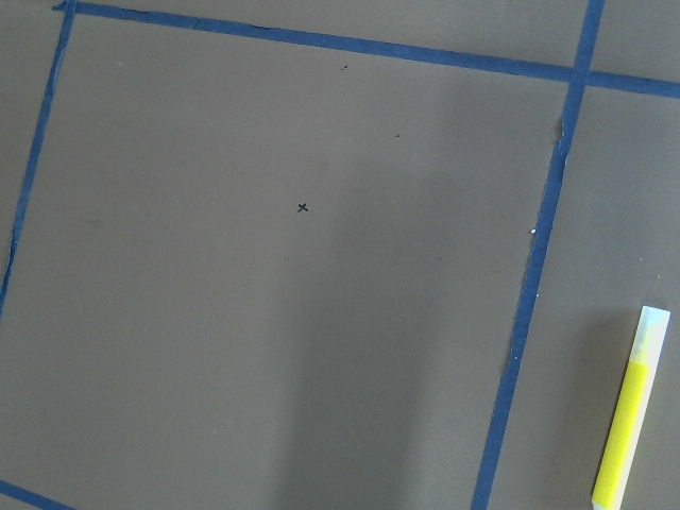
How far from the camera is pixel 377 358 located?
346mm

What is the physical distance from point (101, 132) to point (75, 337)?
0.167 meters

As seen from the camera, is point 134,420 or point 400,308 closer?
point 400,308

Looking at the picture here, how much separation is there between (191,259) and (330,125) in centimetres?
14.6

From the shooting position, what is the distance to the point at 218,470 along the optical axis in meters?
0.365

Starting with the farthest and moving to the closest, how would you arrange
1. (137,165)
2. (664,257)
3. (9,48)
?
(9,48) > (137,165) > (664,257)

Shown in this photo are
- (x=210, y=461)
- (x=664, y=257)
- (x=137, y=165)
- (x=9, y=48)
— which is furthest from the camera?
(x=9, y=48)

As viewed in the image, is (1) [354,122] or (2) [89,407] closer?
(1) [354,122]

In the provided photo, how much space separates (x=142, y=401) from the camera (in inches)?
14.93

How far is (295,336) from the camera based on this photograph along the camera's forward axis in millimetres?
358

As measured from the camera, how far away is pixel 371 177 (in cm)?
35.3

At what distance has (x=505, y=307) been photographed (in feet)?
1.084

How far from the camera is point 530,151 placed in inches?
13.07

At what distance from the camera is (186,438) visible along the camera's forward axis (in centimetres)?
37.1

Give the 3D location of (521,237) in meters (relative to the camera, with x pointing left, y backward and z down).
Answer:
(-0.121, -0.331, -0.011)

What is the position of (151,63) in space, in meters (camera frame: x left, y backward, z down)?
(0.152, -0.392, -0.152)

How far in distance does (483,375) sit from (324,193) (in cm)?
16.8

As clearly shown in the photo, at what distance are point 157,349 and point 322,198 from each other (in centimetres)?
17.3

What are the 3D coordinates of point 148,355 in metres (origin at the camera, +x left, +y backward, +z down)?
(0.149, -0.380, 0.079)

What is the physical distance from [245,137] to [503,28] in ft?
0.654

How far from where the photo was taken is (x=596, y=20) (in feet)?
1.076

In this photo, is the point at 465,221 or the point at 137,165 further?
the point at 137,165

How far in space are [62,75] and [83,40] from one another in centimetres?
3.4
